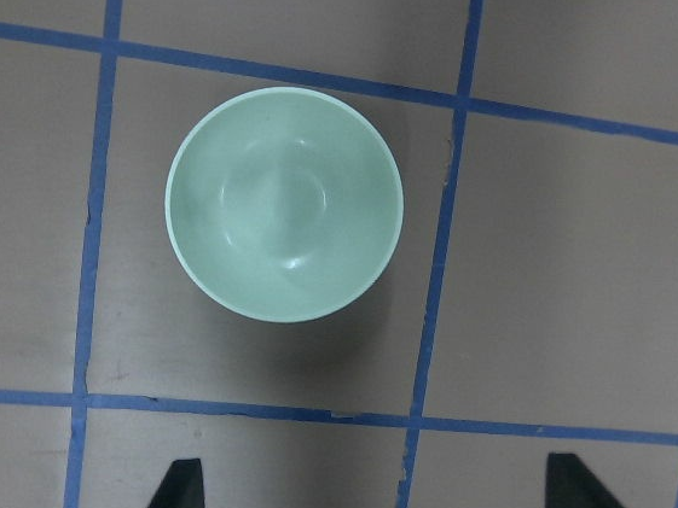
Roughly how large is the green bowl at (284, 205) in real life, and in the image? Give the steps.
Real size ≈ 13.7 cm
Edge pixels: (200, 121), (367, 287)
Size in pixels = √((367 − 200)² + (287 − 121)²) = 235 px
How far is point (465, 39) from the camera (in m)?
0.397
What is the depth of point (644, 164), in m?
0.427
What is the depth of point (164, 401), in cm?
39.8
